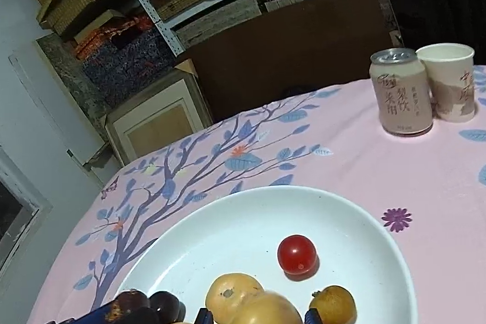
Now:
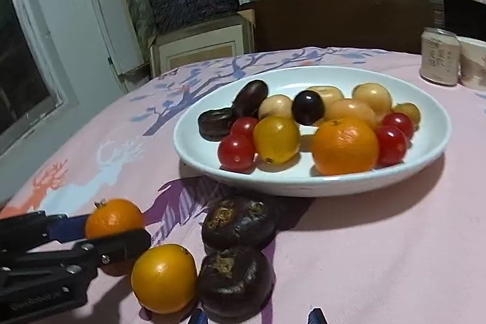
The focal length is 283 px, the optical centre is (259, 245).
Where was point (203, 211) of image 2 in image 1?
out of view
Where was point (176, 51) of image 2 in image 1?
[130, 124]
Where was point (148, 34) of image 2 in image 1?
[99, 113]
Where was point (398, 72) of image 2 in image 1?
[351, 132]
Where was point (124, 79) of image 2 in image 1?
[90, 167]
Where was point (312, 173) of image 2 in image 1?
out of view
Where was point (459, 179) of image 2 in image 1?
out of view
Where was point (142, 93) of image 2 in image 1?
[86, 227]
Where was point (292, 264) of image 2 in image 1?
out of view
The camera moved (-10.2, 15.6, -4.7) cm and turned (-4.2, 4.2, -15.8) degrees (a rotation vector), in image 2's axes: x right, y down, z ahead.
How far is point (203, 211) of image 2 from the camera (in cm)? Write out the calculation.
Match in image 1: out of view, so can't triangulate
Depth ≈ 20.8 cm
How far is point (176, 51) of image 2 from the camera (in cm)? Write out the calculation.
Match in image 1: (130, 124)
Lens distortion: too large to triangulate
Depth ≈ 121.3 cm
